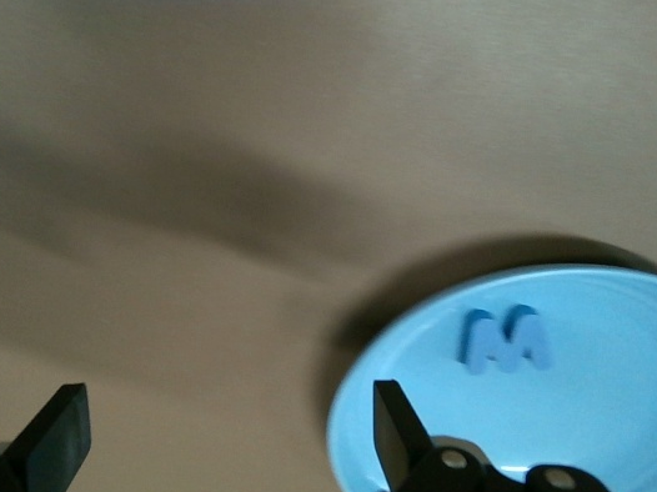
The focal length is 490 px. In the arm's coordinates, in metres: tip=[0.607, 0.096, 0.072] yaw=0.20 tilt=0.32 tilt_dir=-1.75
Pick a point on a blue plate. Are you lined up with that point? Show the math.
Blue plate: pixel (583, 412)
Going straight down, the gripper lands at: (258, 272)
Error right in the image ~ 0.166 m
Error up in the image ~ -0.072 m
Image right, in the arm's axes = (cos(yaw), sin(yaw)) = (cos(0.20), sin(0.20)) = (0.980, 0.199)
Image up, in the arm's axes = (-sin(yaw), cos(yaw)) = (-0.199, 0.980)
Move = error right * image right + error up * image up = 0.166 * (0.980, 0.199) + (-0.072) * (-0.199, 0.980) = (0.177, -0.038) m
Goal = tip + move = (0.607, 0.096) + (0.177, -0.038) = (0.784, 0.058) m
Distance to move = sqrt(0.177**2 + (-0.038)**2) = 0.181 m
Lined up (within 0.02 m)? 0.181 >= 0.02, so no
